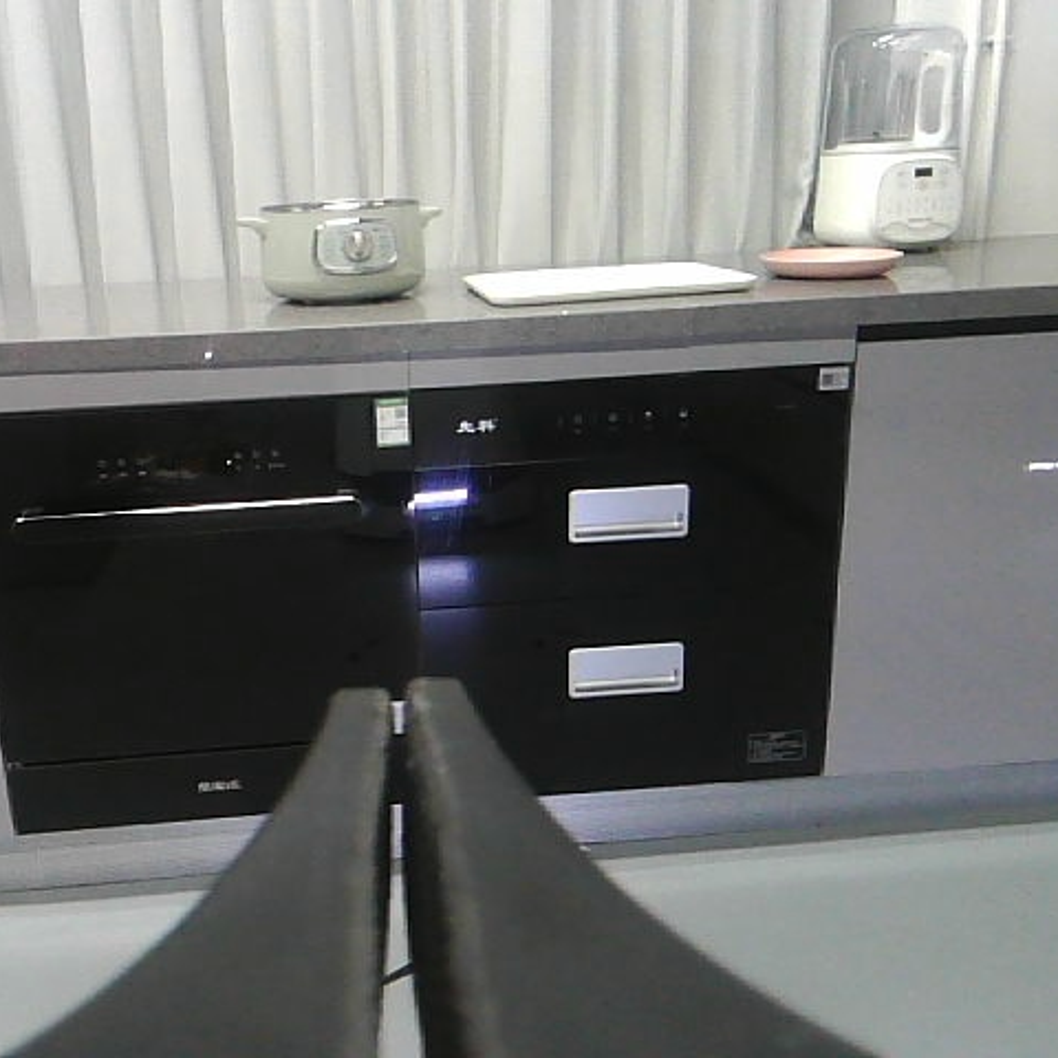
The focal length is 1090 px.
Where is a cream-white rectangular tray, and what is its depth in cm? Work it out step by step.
Position in the image: (611, 285)
Endpoints: (471, 291), (755, 274)
Span in the image = sqrt((755 - 471)^2 + (291 - 274)^2) = 285 px
True span ≈ 39.7 cm
Depth = focal length * true span / span in the image = 1090 * 39.7 / 285 = 151.8 cm
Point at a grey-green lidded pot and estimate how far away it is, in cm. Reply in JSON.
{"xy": [342, 247], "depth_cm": 149.6}
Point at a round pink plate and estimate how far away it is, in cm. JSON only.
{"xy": [832, 263], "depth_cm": 154.6}
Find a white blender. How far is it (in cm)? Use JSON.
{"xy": [889, 137], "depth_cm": 186.9}
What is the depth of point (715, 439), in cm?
145.4
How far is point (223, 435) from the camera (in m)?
1.407
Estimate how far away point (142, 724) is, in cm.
151.1
